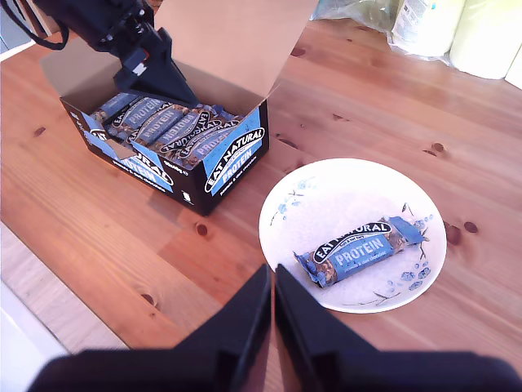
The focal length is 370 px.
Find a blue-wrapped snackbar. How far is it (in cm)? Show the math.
Position in the image: (373, 241)
Edge pixels: (307, 271), (416, 227)
Apparent span = sqrt((416 - 307)^2 + (271 - 227)^2) = 118 px
Real span ≈ 13.3 cm
Depth = focal length * real span / apparent span = 370 * 13.3 / 118 = 41.7 cm
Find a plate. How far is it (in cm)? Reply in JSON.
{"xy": [329, 198], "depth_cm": 45.0}
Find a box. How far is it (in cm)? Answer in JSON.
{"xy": [232, 45], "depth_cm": 48.7}
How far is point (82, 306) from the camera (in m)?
0.40
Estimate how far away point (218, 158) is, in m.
0.41
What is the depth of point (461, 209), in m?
0.44
